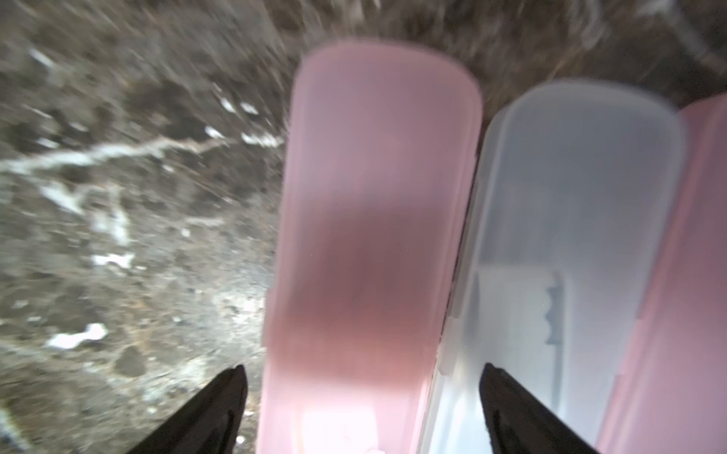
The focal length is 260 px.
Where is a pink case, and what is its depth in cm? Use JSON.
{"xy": [387, 111], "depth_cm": 11.4}
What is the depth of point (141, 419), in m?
0.137
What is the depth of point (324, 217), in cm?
12.1
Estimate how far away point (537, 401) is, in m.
0.073
